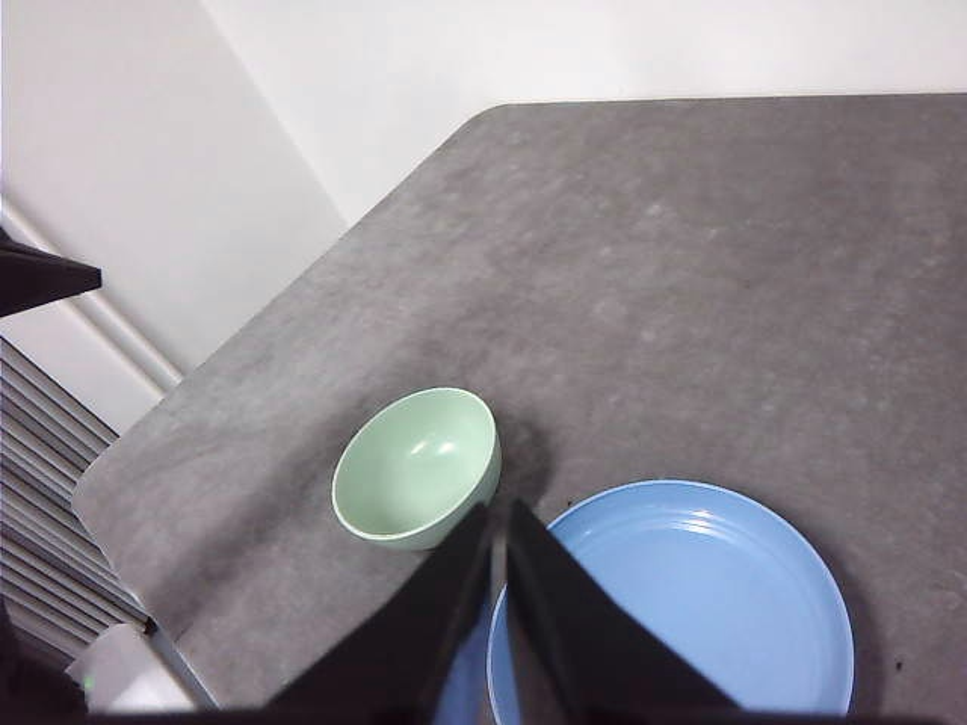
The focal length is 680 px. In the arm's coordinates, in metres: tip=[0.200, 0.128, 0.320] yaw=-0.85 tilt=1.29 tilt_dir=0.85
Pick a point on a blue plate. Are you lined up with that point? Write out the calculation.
Blue plate: at (680, 604)
Where the gripper would land, going straight down: below the picture
Error right in the picture: about -0.007 m
Error up in the picture: about 0.148 m
Picture right, in the arm's axes = (cos(yaw), sin(yaw)) = (cos(-0.85), sin(-0.85)) = (0.660, -0.751)
Picture up, in the arm's axes = (-sin(yaw), cos(yaw)) = (0.751, 0.660)
Move = error right * picture right + error up * picture up = -0.007 * (0.660, -0.751) + 0.148 * (0.751, 0.660) = (0.107, 0.103) m
Goal = tip + move = (0.200, 0.128) + (0.107, 0.103) = (0.307, 0.231) m
Distance to move = sqrt(0.107^2 + 0.103^2) = 0.149 m
Lined up (within 0.02 m)? 0.149 >= 0.02, so no
